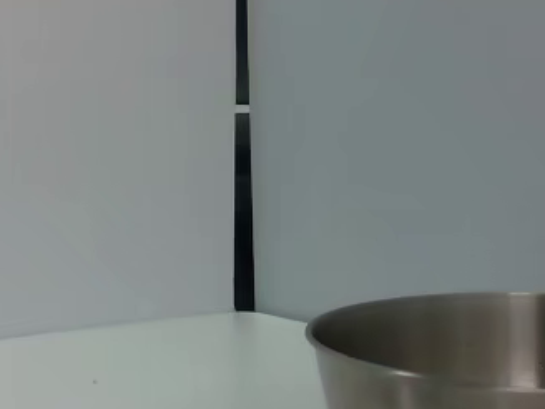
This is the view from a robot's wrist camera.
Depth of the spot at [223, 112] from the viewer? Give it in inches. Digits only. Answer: 41.2
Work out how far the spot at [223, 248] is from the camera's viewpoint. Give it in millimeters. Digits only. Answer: 1062
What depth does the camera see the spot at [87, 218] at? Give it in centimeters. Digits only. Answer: 96.2
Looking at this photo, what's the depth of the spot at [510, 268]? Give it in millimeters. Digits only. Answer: 796
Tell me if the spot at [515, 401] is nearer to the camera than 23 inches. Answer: yes
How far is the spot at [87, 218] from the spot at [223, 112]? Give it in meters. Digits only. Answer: 0.187
